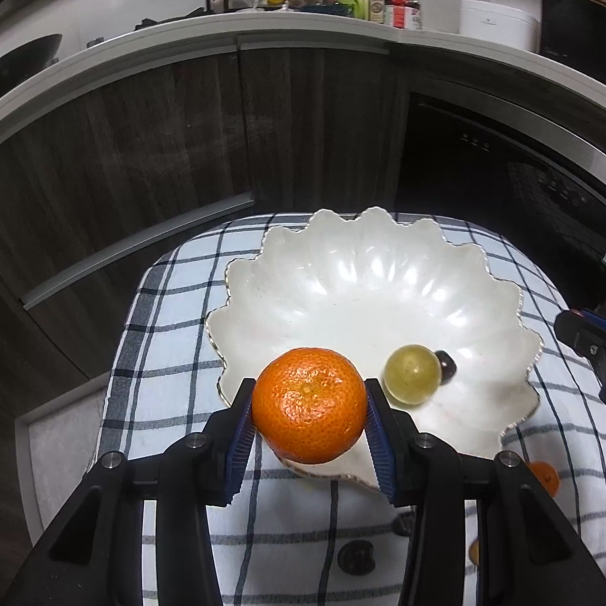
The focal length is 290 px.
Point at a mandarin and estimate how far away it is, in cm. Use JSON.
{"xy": [309, 405], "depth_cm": 9.1}
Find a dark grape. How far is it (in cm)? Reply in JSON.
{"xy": [447, 365], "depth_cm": 22.9}
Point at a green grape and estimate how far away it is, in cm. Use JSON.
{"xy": [411, 374], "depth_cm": 20.4}
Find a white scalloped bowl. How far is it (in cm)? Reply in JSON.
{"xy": [361, 283], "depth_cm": 31.6}
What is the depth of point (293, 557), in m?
0.155
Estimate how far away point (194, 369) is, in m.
0.256
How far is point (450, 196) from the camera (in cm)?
58.8
